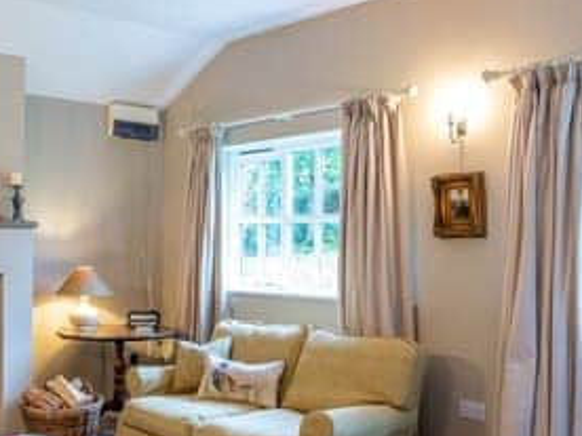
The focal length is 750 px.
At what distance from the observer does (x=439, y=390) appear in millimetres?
4278

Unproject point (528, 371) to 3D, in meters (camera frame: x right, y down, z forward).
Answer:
(1.09, 0.73, 3.75)

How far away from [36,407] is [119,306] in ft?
4.34

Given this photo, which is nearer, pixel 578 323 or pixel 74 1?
pixel 578 323

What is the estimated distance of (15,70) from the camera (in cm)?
479

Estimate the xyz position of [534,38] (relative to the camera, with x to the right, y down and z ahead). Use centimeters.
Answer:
(116, -87, 398)

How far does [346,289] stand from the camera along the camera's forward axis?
454cm

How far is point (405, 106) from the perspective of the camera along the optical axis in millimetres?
4443

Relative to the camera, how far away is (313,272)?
5.13 m

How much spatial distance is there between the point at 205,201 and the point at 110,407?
1.68m

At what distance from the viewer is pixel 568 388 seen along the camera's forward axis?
12.1 feet

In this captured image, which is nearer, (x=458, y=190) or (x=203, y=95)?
(x=458, y=190)

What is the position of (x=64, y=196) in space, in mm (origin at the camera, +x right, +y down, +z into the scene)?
(-1684, -159, 5394)

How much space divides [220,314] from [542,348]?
2.32 meters

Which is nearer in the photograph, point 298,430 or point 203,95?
point 298,430

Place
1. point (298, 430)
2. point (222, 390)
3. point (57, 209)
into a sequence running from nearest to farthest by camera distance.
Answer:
1. point (298, 430)
2. point (222, 390)
3. point (57, 209)

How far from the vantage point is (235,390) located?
4222mm

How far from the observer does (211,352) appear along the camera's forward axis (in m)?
4.46

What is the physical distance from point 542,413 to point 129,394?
7.34 ft

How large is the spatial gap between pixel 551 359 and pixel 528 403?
240 mm

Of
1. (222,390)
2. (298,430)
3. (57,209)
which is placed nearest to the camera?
(298,430)

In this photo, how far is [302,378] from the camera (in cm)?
419

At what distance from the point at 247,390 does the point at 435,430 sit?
3.44ft
